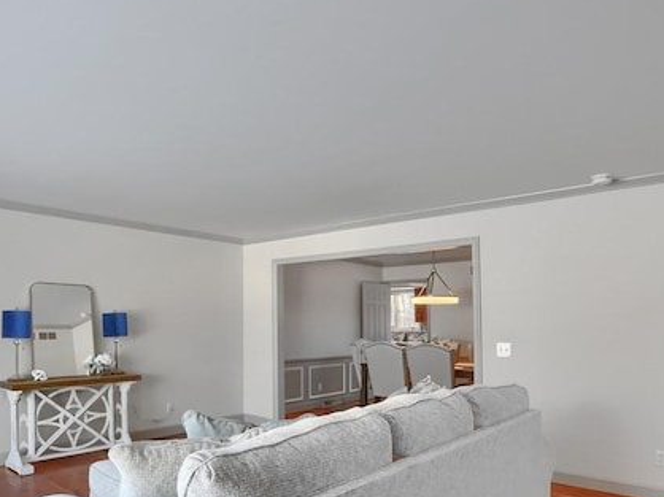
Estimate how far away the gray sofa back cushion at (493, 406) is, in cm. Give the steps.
Edges: (465, 398), (528, 393)
Actual size: about 30.6 cm
Size in the image = sqrt((528 - 465)^2 + (398 - 393)^2) = 63 px
Focal length: about 520 px
Distance = focal length * actual size / size in the image = 520 * 30.6 / 63 = 252.6 cm
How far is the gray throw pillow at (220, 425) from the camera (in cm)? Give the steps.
Edges: (183, 412), (252, 427)
Actual size: about 26.4 cm
Size in the image = sqrt((252 - 183)^2 + (427 - 412)^2) = 71 px
Distance = focal length * actual size / size in the image = 520 * 26.4 / 71 = 193.4 cm
